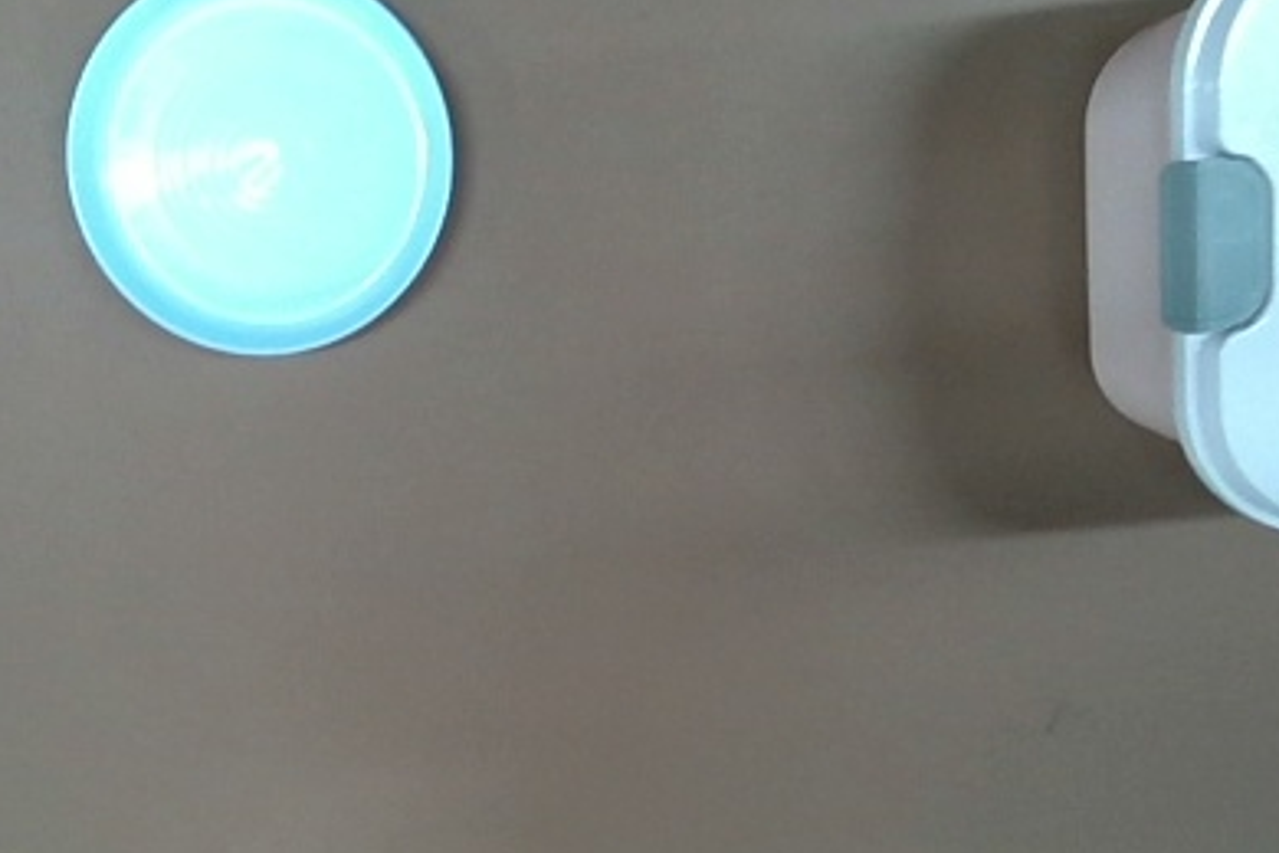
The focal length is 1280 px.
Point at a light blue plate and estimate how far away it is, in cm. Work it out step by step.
Pixel: (260, 142)
Opposite edges: (70, 155), (450, 155)
Size in pixels = 450 - 70 = 380 px
True size ~ 18.3 cm
Depth = focal length * true size / size in pixels = 1280 * 18.3 / 380 = 61.6 cm
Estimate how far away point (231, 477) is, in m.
0.65
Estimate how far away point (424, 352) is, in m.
0.64
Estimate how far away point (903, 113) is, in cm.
61.6
